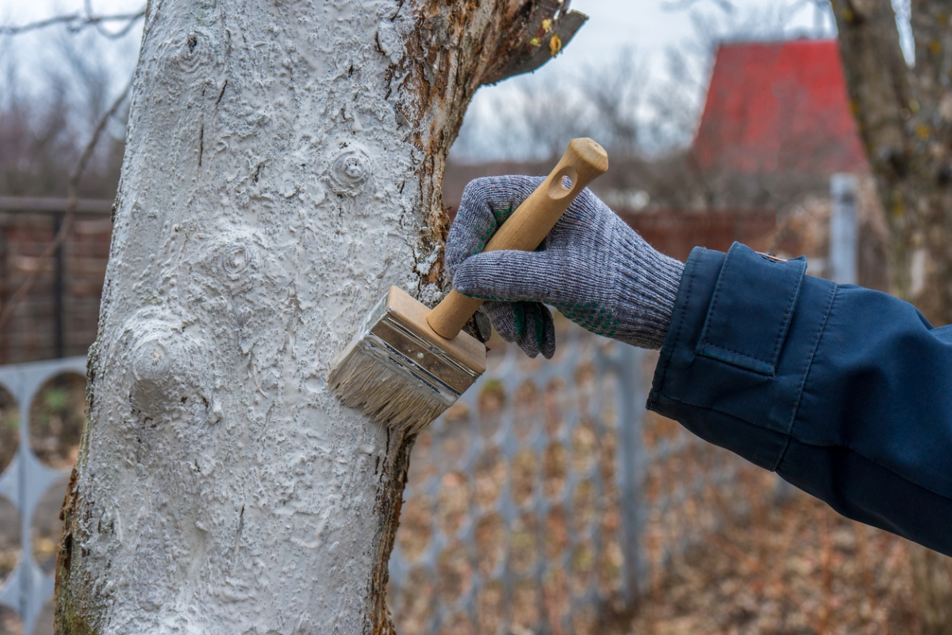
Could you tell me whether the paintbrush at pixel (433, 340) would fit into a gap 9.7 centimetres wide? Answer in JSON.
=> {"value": true}
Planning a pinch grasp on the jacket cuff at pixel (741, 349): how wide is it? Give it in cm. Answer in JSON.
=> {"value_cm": 13.4}
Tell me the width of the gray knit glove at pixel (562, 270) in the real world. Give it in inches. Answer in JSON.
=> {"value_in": 4.8}
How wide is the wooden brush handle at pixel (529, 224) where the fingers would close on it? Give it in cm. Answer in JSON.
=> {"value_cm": 2.7}
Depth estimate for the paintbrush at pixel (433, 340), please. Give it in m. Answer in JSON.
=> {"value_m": 0.593}
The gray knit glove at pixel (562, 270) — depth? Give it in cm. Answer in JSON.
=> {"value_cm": 60.4}
